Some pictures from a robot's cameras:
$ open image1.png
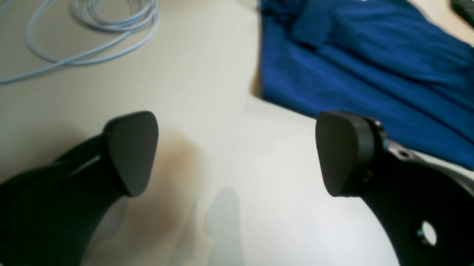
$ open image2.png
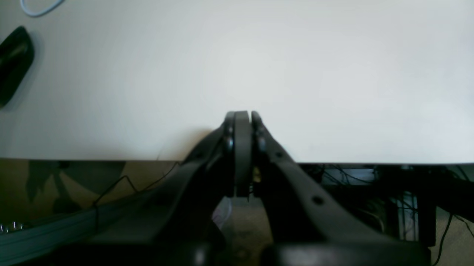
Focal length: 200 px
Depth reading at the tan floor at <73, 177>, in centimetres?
Estimated at 111.7 cm.
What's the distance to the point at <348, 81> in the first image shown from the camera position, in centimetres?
It's about 27.2 cm away.
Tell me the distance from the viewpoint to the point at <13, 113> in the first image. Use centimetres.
20.2 cm, roughly.
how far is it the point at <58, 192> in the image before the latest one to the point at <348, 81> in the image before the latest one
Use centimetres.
Somewhere around 30.5 cm.
